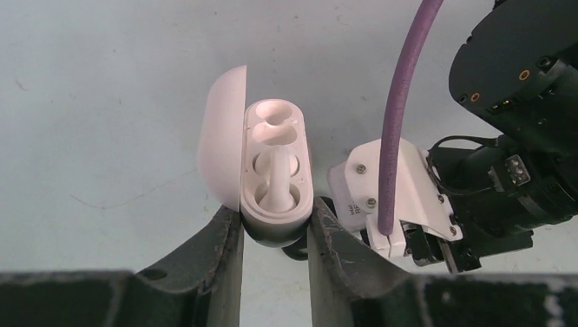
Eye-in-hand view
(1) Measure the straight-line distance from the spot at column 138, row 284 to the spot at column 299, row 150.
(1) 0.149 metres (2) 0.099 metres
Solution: (2) 0.099 metres
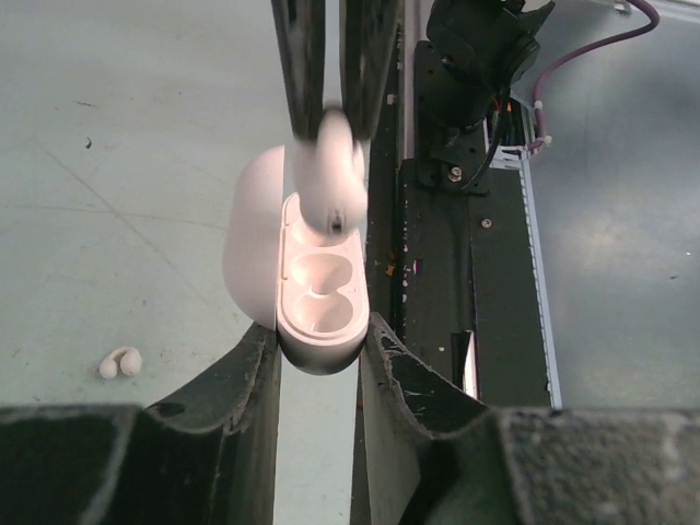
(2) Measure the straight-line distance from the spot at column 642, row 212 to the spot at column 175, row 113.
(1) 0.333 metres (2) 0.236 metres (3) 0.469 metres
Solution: (3) 0.469 metres
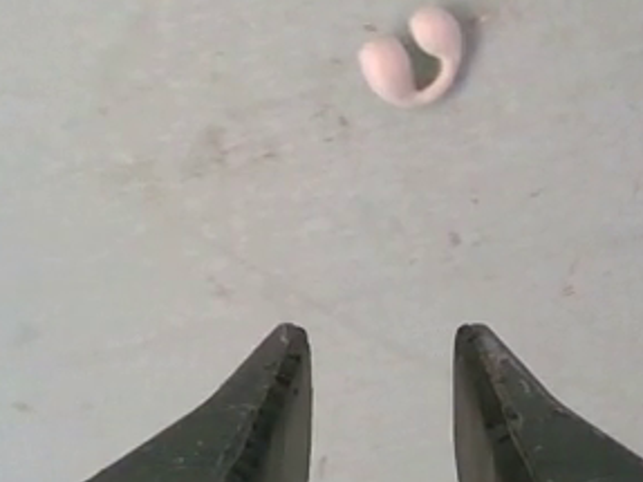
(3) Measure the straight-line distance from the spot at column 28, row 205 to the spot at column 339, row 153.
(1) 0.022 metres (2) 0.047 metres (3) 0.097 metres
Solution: (3) 0.097 metres
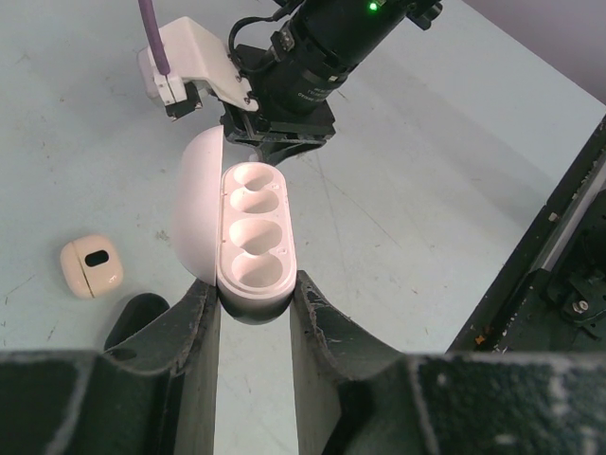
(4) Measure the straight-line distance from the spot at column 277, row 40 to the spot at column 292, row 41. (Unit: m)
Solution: 0.013 metres
